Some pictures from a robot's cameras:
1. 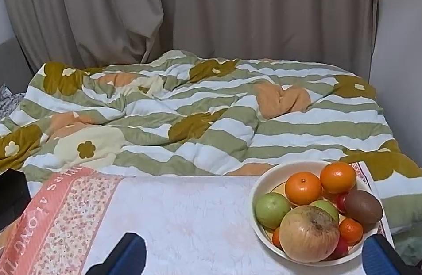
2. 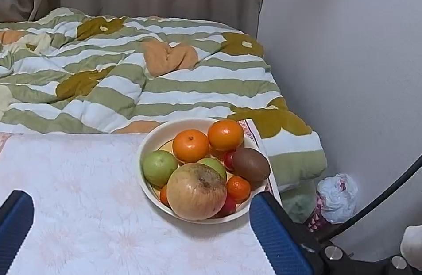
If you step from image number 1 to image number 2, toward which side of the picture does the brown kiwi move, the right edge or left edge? left edge
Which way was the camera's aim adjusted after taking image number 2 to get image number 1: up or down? up
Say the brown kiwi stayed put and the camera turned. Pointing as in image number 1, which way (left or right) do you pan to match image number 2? right
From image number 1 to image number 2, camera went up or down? down
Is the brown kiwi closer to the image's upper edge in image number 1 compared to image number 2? no
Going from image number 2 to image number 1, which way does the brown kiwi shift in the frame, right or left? right
